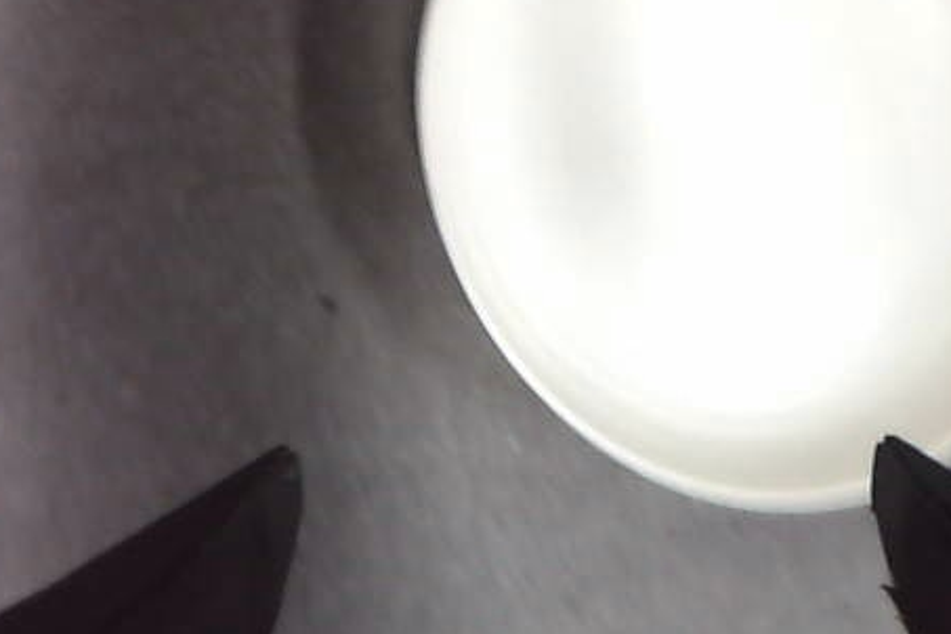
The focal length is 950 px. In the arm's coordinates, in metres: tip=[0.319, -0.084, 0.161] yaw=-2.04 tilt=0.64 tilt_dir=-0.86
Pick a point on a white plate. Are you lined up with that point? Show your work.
White plate: pixel (750, 101)
Going straight down, the gripper lands at: (455, 464)
Gap right in the picture ≈ 0.087 m
Gap up in the picture ≈ 0.108 m
Picture right, in the arm's axes = (cos(yaw), sin(yaw)) = (cos(-2.04), sin(-2.04)) = (-0.452, -0.892)
Picture up, in the arm's axes = (-sin(yaw), cos(yaw)) = (0.892, -0.452)
Move = gap right × picture right + gap up × picture up = 0.087 × (-0.452, -0.892) + 0.108 × (0.892, -0.452) = (0.057, -0.126) m
New position = tip + move = (0.319, -0.084) + (0.057, -0.126) = (0.376, -0.210) m
Distance to move = √(0.057² + (-0.126)²) = 0.138 m
Lined up (within 0.02 m)? 0.138 ≥ 0.02, so no
